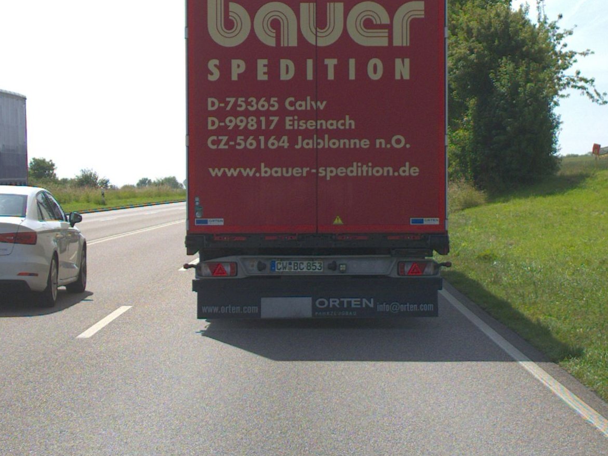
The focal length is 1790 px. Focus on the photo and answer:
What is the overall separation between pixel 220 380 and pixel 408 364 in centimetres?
183

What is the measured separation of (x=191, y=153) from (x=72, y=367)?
3458 millimetres

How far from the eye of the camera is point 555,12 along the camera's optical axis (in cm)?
7976

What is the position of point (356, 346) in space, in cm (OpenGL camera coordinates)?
(48, -107, -1640)

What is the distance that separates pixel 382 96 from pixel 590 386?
4845 millimetres

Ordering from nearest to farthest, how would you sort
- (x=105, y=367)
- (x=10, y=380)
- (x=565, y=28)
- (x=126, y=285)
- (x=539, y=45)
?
(x=10, y=380), (x=105, y=367), (x=126, y=285), (x=539, y=45), (x=565, y=28)

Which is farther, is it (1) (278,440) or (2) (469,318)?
(2) (469,318)

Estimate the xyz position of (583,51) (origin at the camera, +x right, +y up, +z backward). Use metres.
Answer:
(12.28, 7.68, -78.78)

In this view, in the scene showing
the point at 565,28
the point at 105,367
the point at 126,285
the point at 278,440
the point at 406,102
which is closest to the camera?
the point at 278,440

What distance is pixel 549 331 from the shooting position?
56.4 ft

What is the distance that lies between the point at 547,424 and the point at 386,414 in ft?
3.41

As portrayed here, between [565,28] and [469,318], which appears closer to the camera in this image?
[469,318]

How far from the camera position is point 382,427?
35.6 ft

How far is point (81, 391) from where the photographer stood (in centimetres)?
1241

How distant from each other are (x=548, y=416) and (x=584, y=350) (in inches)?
135

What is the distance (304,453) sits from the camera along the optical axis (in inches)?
385

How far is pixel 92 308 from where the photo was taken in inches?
792

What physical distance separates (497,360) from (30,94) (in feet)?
126

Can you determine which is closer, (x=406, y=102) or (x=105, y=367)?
(x=105, y=367)

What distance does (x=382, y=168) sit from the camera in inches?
667

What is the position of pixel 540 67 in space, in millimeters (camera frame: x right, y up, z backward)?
(8277, 5590, -62743)

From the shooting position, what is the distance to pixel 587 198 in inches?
2206

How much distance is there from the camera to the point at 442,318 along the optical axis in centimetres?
1700
